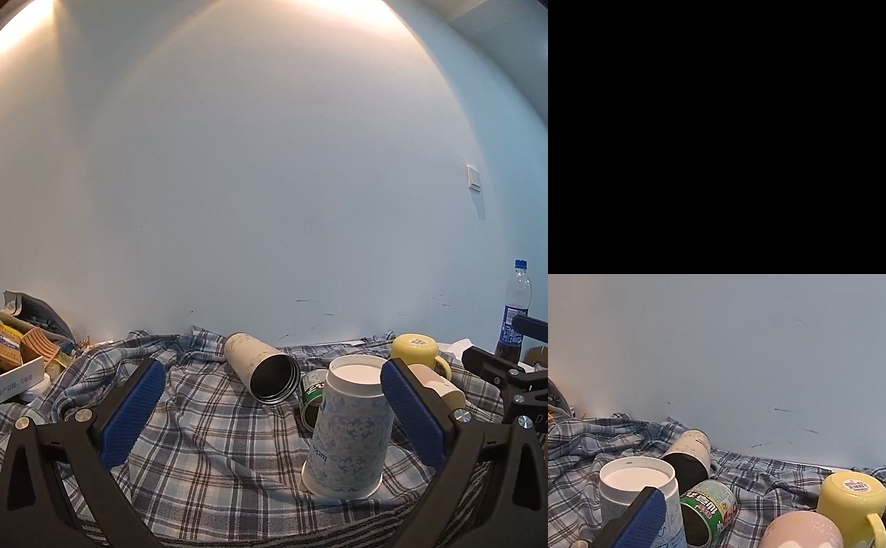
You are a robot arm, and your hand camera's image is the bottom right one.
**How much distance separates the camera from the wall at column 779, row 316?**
The camera is 51.4 centimetres from the wall at column 779, row 316.

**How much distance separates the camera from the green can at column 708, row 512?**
The camera is 28.6 centimetres from the green can at column 708, row 512.

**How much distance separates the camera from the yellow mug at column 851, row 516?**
The camera is 24.9 centimetres from the yellow mug at column 851, row 516.

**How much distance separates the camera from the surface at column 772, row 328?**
The camera is 52.3 centimetres from the surface at column 772, row 328.

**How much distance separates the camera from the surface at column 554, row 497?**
The camera is 35.5 centimetres from the surface at column 554, row 497.

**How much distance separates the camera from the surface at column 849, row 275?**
The camera is 45.1 centimetres from the surface at column 849, row 275.

